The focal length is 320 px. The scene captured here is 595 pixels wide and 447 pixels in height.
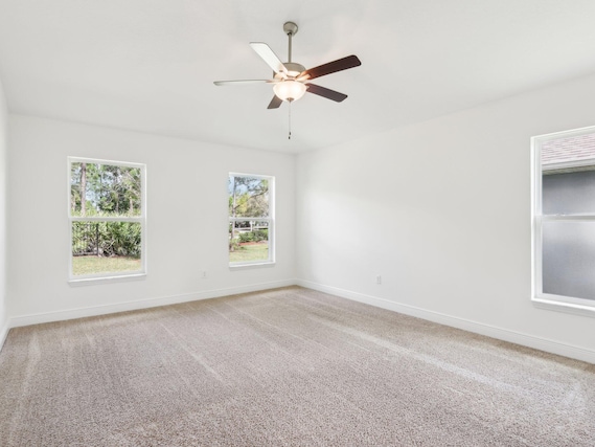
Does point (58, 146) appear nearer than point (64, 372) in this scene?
No

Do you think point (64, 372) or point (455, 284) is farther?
point (455, 284)

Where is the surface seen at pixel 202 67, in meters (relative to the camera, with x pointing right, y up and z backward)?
(-0.91, 1.49, -3.08)

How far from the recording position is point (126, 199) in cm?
458

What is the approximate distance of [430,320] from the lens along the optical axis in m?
4.02

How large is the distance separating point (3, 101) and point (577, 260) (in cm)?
601

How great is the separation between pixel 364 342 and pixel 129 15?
3.53m

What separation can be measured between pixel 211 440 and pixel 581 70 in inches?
159

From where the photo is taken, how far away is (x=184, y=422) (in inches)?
79.2

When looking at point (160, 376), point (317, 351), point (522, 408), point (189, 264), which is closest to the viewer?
point (522, 408)

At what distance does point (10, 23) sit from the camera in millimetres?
2417

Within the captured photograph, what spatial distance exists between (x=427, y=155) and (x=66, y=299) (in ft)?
16.2

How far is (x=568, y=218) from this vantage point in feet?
10.1

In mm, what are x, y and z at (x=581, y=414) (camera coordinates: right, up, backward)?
(1867, -1250, -2108)

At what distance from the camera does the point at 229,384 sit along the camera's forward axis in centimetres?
248

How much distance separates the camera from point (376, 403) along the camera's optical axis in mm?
2219

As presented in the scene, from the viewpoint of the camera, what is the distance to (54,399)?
2.26 metres

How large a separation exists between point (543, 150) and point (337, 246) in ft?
9.85

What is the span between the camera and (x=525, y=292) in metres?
3.24

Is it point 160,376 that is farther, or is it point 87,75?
point 87,75

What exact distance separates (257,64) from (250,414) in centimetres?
288

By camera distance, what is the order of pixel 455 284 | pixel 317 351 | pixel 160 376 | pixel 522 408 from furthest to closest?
pixel 455 284 → pixel 317 351 → pixel 160 376 → pixel 522 408

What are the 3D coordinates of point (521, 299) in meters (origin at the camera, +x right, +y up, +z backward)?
(2.28, -0.78, -3.27)
